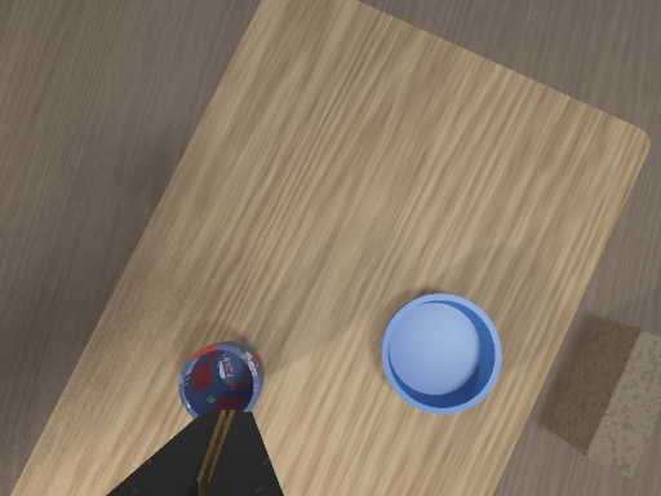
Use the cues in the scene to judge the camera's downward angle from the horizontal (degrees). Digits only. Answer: 86
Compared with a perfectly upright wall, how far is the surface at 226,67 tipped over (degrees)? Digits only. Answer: 87
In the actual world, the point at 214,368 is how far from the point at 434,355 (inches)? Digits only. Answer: 6.3
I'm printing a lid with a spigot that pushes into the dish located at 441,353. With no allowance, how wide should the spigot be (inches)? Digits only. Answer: 2.9
